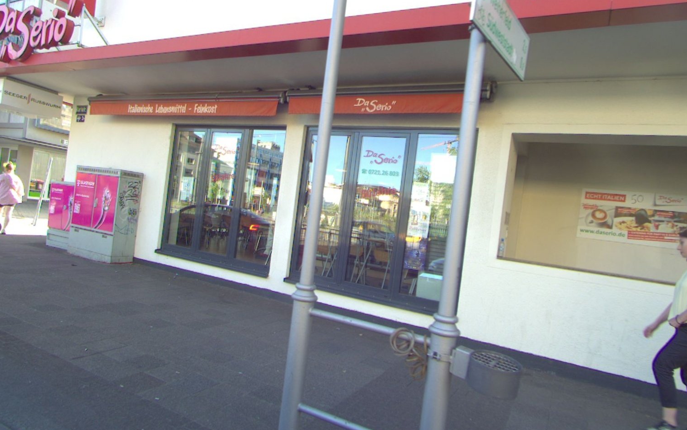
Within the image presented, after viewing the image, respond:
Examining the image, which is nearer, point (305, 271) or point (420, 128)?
point (420, 128)

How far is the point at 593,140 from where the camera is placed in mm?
5464

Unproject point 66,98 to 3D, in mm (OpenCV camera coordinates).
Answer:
(-6494, -2627, 10309)

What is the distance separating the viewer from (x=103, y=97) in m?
8.90

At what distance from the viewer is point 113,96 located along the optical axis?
8.99m

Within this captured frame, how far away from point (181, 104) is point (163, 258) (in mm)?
2747

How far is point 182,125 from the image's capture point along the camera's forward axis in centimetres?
843

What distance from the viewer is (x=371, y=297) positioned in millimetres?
6278

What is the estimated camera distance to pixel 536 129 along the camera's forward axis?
217 inches

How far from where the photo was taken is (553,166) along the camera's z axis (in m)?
7.25

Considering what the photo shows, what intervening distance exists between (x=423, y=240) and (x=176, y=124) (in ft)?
17.1

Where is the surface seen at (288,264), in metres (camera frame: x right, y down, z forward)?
(-0.88, 0.75, 7.05)

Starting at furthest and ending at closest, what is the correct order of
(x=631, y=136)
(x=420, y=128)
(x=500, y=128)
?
(x=420, y=128) → (x=500, y=128) → (x=631, y=136)

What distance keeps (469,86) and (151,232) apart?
7.70 metres

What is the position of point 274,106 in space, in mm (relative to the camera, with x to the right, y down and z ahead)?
(-1073, -1593, 6861)

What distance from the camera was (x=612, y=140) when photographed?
5.40m

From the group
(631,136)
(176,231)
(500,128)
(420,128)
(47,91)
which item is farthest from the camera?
(47,91)

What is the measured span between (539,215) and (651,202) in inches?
58.1

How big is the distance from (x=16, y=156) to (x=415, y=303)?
26.8m

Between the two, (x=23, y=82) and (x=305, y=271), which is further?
(x=23, y=82)

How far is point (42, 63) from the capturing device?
7683mm

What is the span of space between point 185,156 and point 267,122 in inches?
92.3
